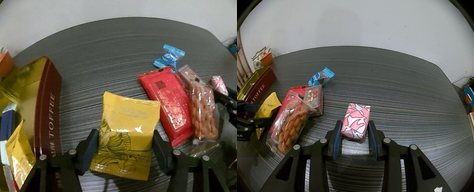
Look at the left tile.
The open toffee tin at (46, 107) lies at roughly 10.7 centimetres from the camera.
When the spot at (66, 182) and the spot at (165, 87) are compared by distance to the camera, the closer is the spot at (66, 182).
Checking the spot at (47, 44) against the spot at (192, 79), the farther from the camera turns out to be the spot at (47, 44).
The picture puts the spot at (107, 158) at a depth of 9.8 centimetres.
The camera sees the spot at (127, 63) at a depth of 18.1 centimetres.
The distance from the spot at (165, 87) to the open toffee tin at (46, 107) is 15.8 centimetres.
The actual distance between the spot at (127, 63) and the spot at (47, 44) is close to 26.9 centimetres.
